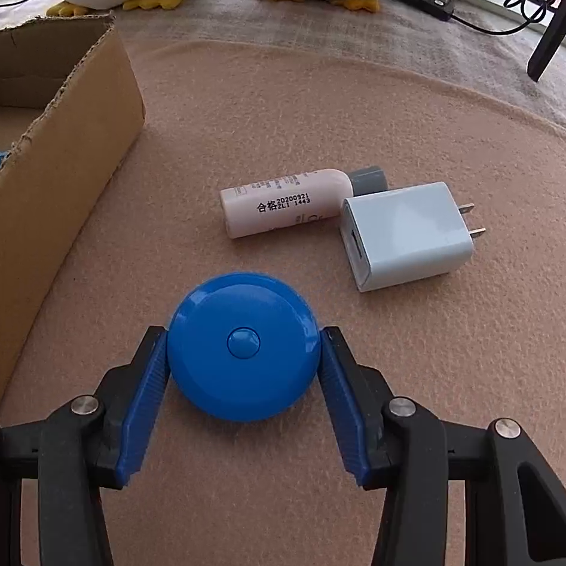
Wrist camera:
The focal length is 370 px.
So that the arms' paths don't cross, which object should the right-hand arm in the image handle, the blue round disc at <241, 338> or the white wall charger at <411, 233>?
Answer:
the white wall charger
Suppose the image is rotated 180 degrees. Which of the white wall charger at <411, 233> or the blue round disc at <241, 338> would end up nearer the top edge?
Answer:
the blue round disc
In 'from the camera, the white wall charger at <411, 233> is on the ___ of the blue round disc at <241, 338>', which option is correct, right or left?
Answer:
right
